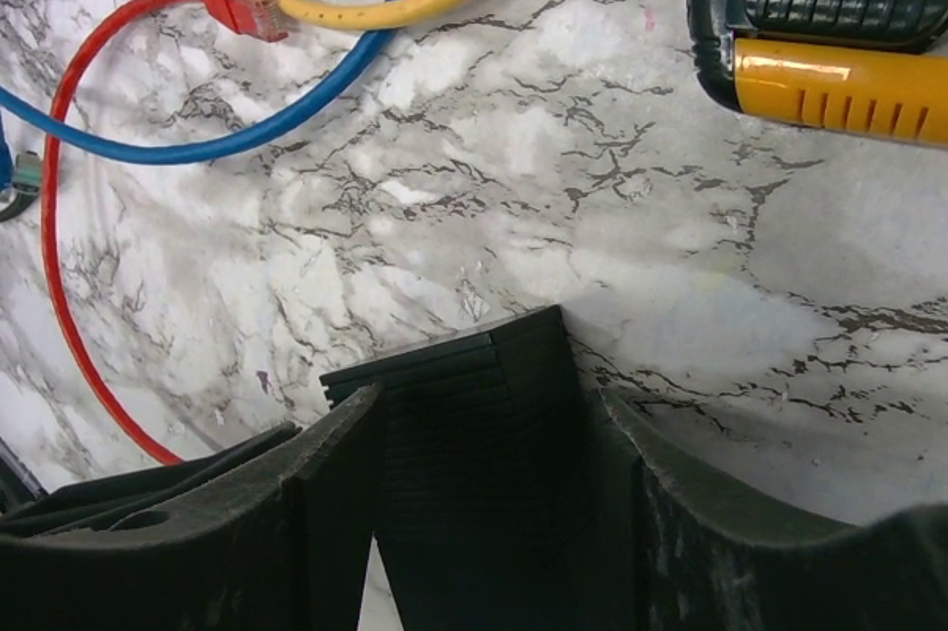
Imagine looking back at the camera from the far side of the scene. Would the red plug be on your left or right compared to the yellow-and-black tool handle? Right.
For a person standing opposite the camera and facing it, which side of the red plug is the yellow-and-black tool handle on from their point of view, right or left? Left.
Suppose you skip the red plug except when it is nearer the camera than the yellow-and-black tool handle. Do you skip the red plug? Yes.
Would it be a mistake to say the red plug is farther from the camera than the yellow-and-black tool handle? No.
